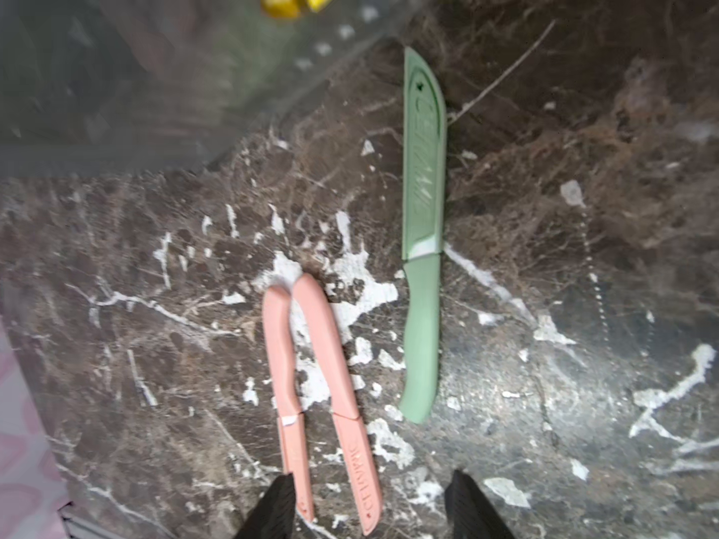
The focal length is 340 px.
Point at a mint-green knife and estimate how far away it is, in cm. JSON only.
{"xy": [425, 107], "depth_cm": 15.2}
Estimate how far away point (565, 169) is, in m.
0.139
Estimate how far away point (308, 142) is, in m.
0.186
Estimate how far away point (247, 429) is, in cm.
27.0
